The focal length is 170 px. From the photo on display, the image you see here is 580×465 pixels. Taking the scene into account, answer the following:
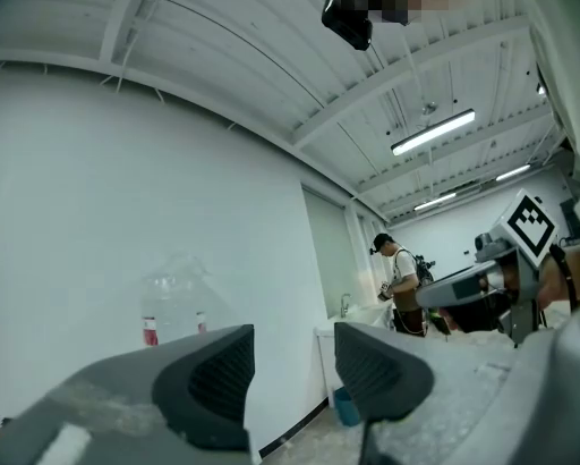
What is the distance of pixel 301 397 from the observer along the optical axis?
1.020m

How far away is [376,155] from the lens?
235.2 cm

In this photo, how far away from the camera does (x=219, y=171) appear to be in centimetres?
123.5

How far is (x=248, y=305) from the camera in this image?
3.449 ft

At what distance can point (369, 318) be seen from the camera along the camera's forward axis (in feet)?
4.513

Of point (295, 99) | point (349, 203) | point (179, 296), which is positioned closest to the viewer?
point (179, 296)

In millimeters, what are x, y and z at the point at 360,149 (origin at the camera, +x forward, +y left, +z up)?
(2197, -1002, 1186)

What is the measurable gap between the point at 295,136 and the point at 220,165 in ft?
3.116

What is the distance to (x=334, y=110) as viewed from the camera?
1.438m

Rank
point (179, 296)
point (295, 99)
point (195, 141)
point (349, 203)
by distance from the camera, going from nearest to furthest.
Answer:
point (179, 296) < point (195, 141) < point (295, 99) < point (349, 203)

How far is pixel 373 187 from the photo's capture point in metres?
2.908

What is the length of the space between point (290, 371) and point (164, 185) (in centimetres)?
156.1

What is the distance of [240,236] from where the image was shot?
1194 mm

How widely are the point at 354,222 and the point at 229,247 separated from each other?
2476mm

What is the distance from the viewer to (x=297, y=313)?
132.5 centimetres

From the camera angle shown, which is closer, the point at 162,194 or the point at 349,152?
the point at 162,194

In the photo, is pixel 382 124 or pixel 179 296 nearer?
pixel 179 296

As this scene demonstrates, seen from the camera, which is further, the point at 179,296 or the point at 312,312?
the point at 312,312

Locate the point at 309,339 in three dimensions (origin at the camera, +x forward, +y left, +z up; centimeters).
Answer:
(132.1, -17.5, -92.8)

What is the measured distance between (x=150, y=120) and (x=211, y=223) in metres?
0.917

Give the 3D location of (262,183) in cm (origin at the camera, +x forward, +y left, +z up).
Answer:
(154.9, 25.8, 46.2)

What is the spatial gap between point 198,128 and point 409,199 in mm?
4404

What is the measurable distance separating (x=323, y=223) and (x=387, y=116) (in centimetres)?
161.8
